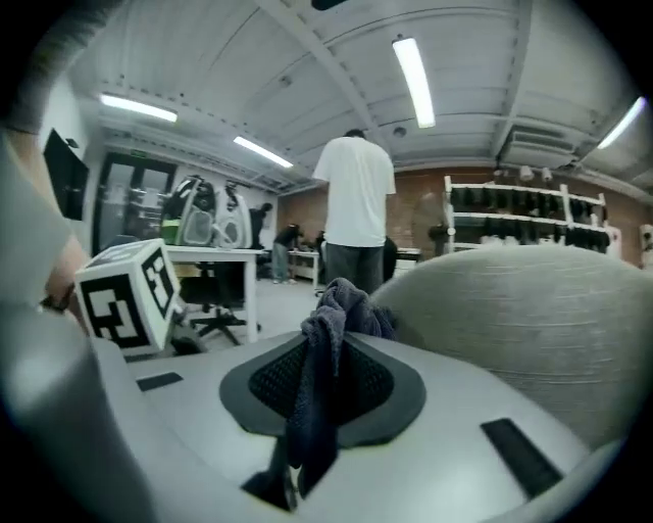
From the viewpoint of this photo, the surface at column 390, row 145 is 8.0 feet away.
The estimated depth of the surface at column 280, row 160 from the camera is 8.8 feet.
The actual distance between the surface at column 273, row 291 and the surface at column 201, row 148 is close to 10.8 feet.
